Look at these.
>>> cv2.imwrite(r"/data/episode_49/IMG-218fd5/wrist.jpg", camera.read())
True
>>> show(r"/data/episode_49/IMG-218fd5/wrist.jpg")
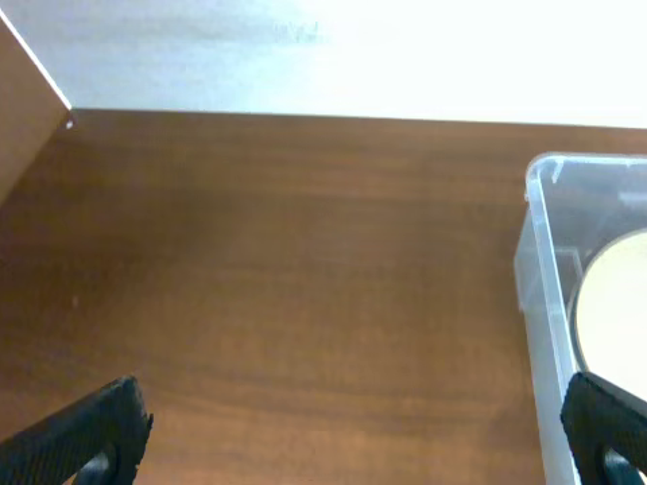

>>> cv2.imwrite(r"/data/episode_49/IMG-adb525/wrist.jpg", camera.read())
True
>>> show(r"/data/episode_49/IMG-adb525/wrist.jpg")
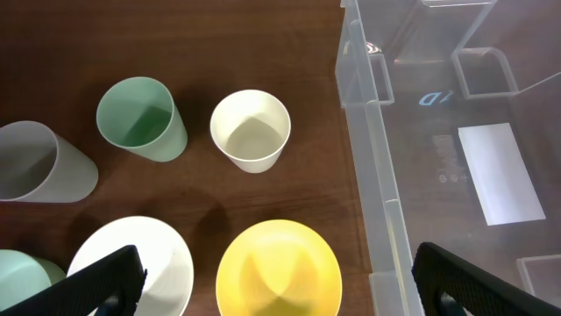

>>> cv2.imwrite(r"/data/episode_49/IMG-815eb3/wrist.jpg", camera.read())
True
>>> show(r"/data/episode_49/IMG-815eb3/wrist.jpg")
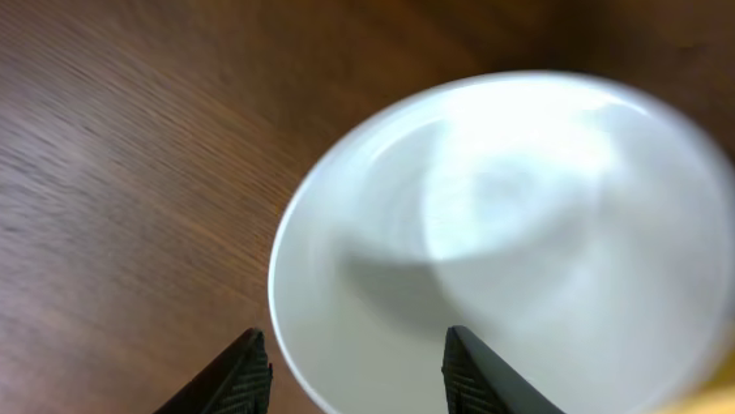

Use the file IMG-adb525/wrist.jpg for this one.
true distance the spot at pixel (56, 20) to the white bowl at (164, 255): 38 cm
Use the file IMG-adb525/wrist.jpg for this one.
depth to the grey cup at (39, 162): 31 cm
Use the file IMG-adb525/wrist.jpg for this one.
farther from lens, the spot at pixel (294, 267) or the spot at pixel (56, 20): the spot at pixel (56, 20)
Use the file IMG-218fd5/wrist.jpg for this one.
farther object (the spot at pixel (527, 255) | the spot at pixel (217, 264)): the spot at pixel (217, 264)
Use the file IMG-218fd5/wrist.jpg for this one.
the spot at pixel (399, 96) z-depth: 59 cm
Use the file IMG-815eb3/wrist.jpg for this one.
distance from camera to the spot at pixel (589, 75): 13 cm
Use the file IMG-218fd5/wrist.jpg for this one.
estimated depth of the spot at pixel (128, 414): 9 cm
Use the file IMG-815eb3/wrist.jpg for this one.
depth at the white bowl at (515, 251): 15 cm
